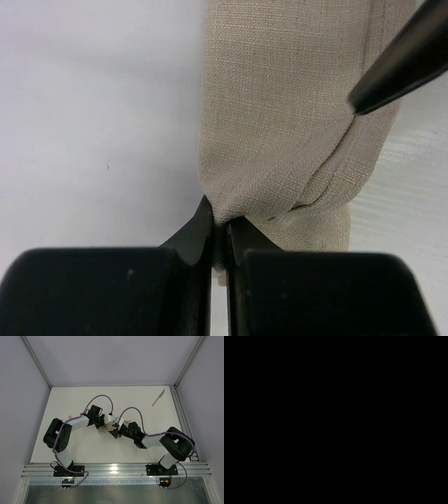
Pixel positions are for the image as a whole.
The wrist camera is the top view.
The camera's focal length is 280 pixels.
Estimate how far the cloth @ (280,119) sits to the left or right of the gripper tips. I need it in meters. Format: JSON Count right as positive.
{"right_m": 0.031}
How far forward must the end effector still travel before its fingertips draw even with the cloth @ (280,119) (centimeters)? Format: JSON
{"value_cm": 2.4}
